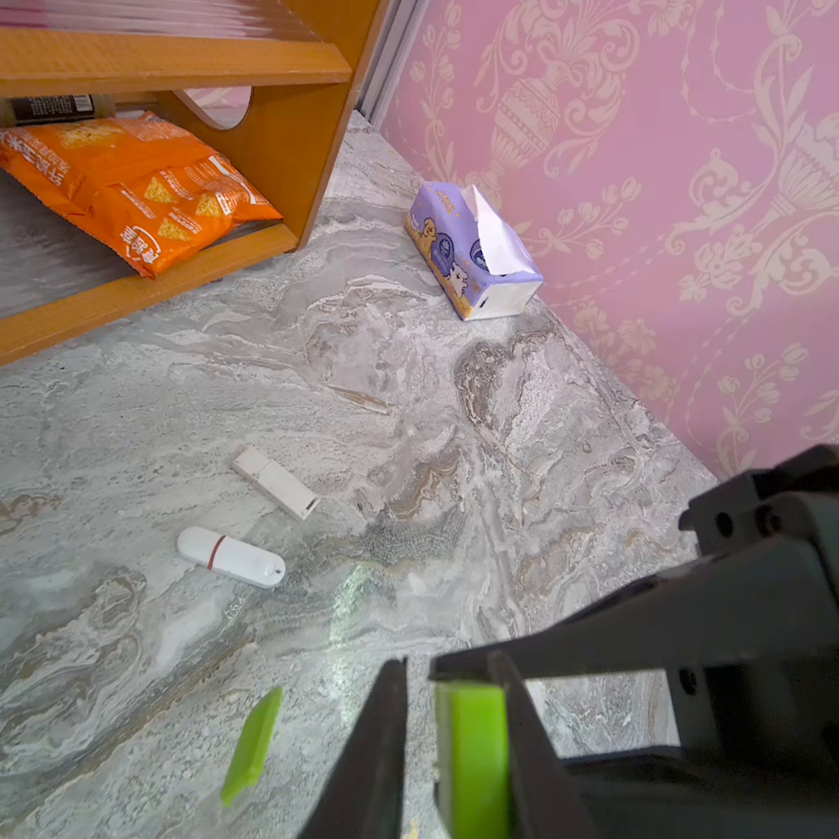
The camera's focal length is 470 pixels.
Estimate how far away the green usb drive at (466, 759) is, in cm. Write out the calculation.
True span ≈ 1.0 cm
Edge pixels: (439, 761), (508, 758)
Span in pixels = √((508 - 439)² + (761 - 758)²) = 69 px
Distance = focal length · true span / span in pixels = 470 · 1.0 / 69 = 6.8 cm
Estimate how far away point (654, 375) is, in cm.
64.2
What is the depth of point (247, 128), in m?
0.36
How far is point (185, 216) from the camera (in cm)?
32.1
